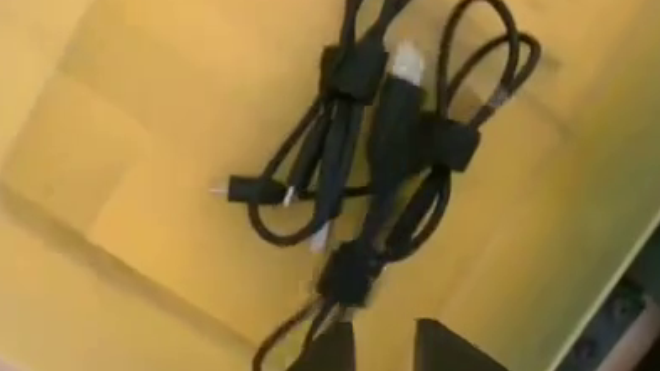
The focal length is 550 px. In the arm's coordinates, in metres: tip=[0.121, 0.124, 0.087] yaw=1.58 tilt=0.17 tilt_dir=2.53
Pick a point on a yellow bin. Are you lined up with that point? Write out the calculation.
Yellow bin: at (91, 79)
Going straight down, the gripper lands at: (341, 251)
Offset right in the picture ≈ -0.085 m
Offset up in the picture ≈ 0.058 m
Picture right, in the arm's axes = (cos(yaw), sin(yaw)) = (cos(1.58), sin(1.58)) = (-0.009, 1.000)
Picture up, in the arm's axes = (-sin(yaw), cos(yaw)) = (-1.000, -0.009)
Move = offset right * picture right + offset up * picture up = -0.085 * (-0.009, 1.000) + 0.058 * (-1.000, -0.009) = (-0.057, -0.086) m
Goal = tip + move = (0.121, 0.124) + (-0.057, -0.086) = (0.064, 0.038) m
Distance to move = sqrt((-0.057)^2 + (-0.086)^2) = 0.103 m
Lined up (within 0.02 m)? 0.103 >= 0.02, so no
